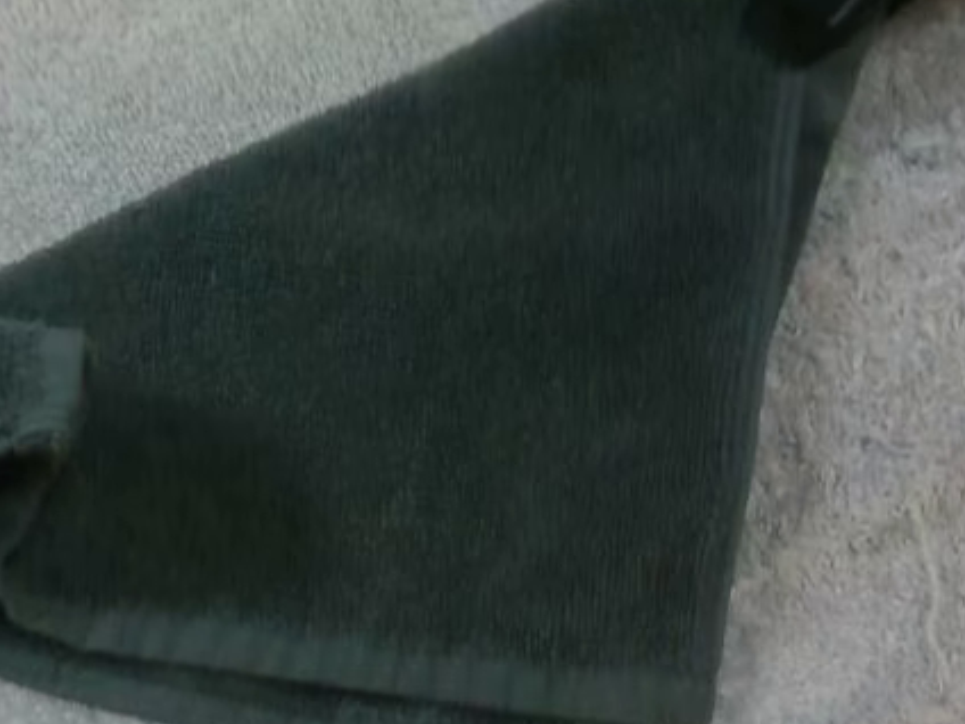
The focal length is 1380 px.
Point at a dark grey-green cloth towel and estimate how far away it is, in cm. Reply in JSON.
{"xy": [347, 454], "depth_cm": 34.6}
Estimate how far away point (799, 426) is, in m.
0.357
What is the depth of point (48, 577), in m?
0.332
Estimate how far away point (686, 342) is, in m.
0.359
